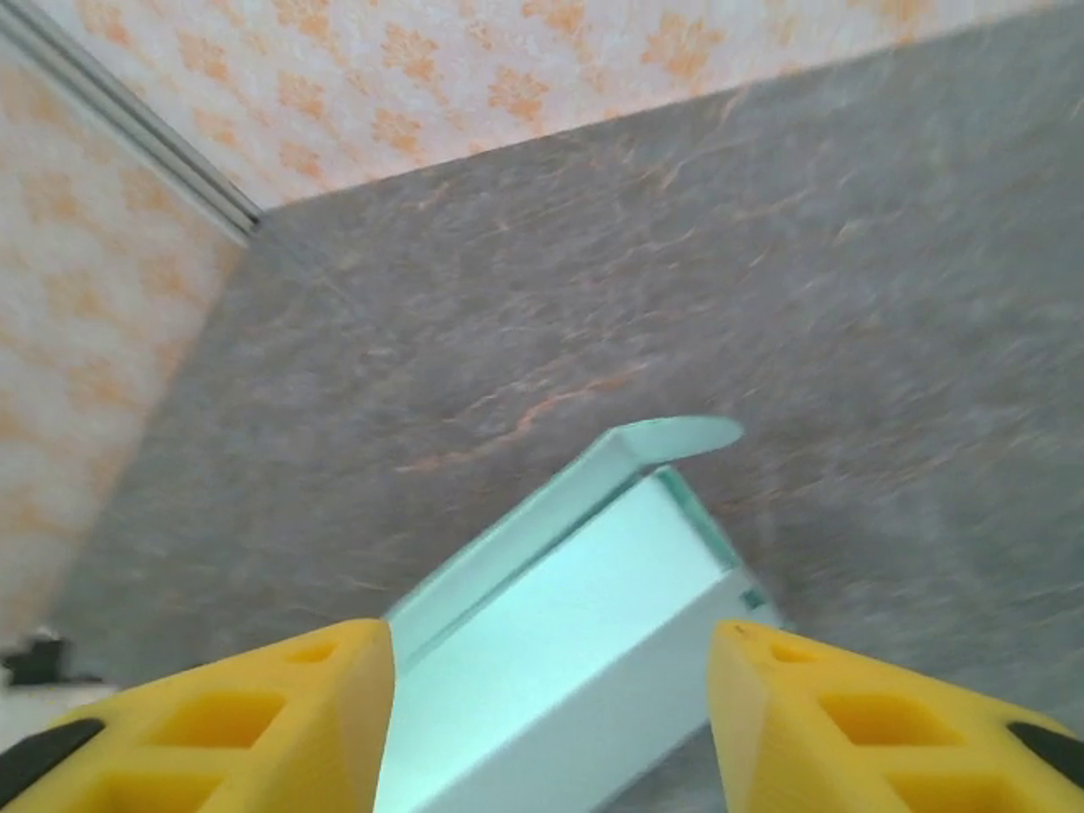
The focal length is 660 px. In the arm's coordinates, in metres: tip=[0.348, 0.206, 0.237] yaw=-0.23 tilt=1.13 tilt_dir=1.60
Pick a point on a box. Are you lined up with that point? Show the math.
Box: pixel (576, 629)
Spot straight below the gripper: (825, 782)
Gap right in the image ≈ -0.038 m
Gap up in the image ≈ 0.029 m
Image right, in the arm's axes = (cos(yaw), sin(yaw)) = (cos(-0.23), sin(-0.23)) = (0.974, -0.228)
Image up, in the arm's axes = (-sin(yaw), cos(yaw)) = (0.228, 0.974)
Move = gap right · image right + gap up · image up = -0.038 · (0.974, -0.228) + 0.029 · (0.228, 0.974) = (-0.030, 0.037) m
New position = tip + move = (0.348, 0.206) + (-0.030, 0.037) = (0.318, 0.243) m
Distance to move = √((-0.030)² + 0.037²) = 0.048 m
Lined up (within 0.02 m)? 0.048 ≥ 0.02, so no
